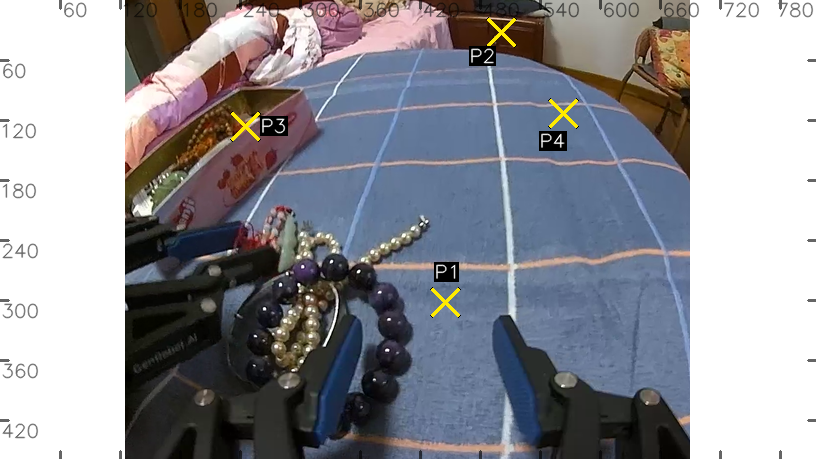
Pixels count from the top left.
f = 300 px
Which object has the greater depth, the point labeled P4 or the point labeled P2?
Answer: the point labeled P2
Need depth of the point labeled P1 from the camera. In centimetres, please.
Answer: 14.1 cm
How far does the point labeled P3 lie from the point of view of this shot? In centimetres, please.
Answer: 32.2 cm
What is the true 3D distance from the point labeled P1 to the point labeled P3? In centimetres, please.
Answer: 32.9 cm
